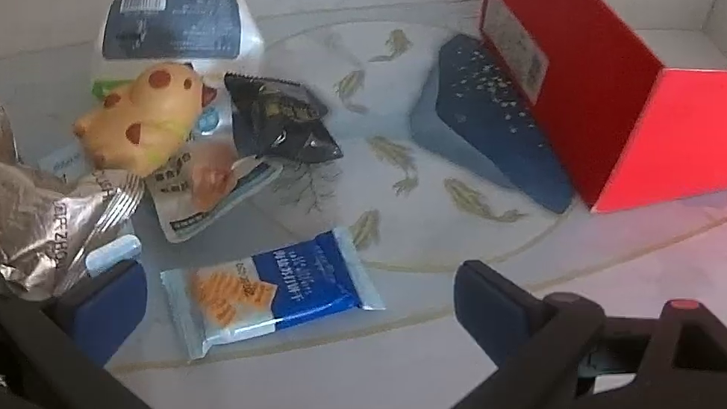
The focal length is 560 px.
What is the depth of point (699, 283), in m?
0.257
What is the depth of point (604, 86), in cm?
27.6
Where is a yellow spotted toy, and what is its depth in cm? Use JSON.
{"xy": [142, 120], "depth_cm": 27.9}
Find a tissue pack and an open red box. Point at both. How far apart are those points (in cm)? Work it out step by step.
Tissue pack: at (177, 27), depth ≈ 34.9 cm
Open red box: at (666, 69), depth ≈ 22.5 cm
Difference across the image ≈ 25.8 cm
Depth difference = 34.9 - 22.5 = 12.4 cm
Straight-line distance = sqrt(difference across the image^2 + depth difference^2) = sqrt(25.8^2 + 12.4^2) = 28.6 cm
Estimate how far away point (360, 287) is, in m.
0.259
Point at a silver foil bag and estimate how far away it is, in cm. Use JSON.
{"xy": [16, 207], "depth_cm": 22.7}
